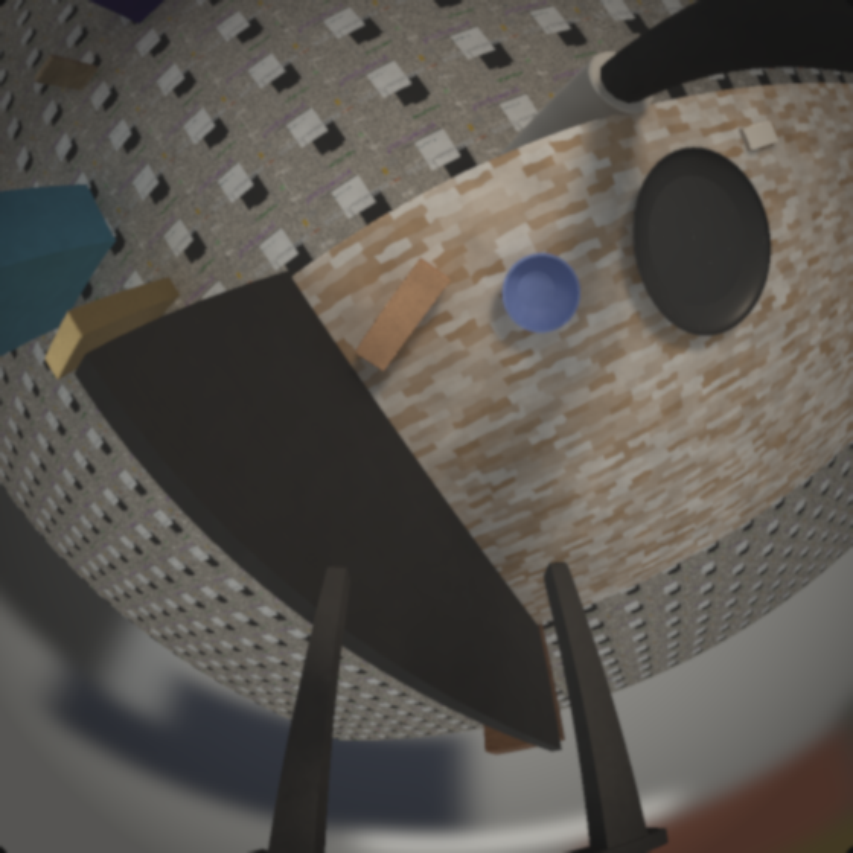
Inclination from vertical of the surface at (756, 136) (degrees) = 89°
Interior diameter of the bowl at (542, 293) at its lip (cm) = 8.8 centimetres
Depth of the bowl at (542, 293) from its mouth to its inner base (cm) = 2.6 centimetres
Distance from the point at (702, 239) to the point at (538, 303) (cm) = 26.9 centimetres
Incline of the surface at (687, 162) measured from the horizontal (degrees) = 29°
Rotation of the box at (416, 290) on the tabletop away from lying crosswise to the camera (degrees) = 54°
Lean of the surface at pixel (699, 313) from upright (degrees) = 67°
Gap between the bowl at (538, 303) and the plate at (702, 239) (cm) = 8.4 centimetres
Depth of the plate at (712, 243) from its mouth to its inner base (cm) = 2.5 centimetres
